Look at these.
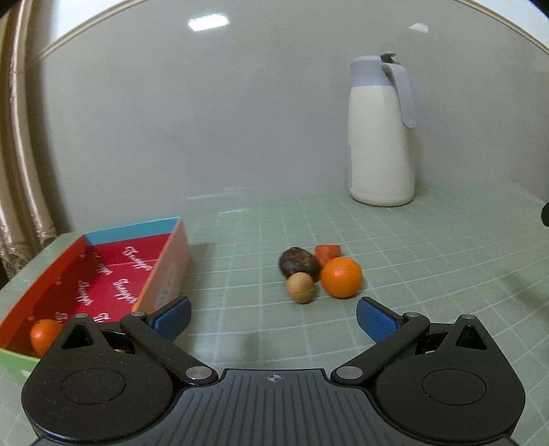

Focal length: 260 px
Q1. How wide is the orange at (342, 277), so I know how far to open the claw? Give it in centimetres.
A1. 3.8 cm

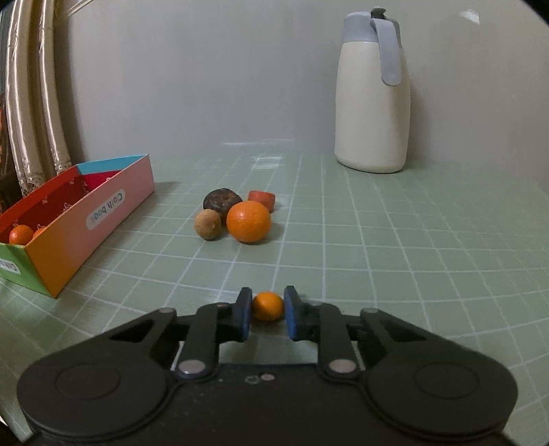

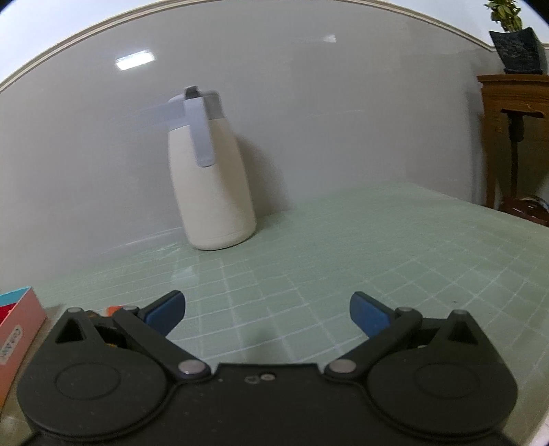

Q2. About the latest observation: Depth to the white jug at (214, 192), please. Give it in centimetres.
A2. 38.4 cm

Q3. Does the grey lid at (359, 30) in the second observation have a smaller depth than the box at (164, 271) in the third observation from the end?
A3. nope

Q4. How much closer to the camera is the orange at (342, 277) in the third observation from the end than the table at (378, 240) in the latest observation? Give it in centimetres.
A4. 12.4 cm

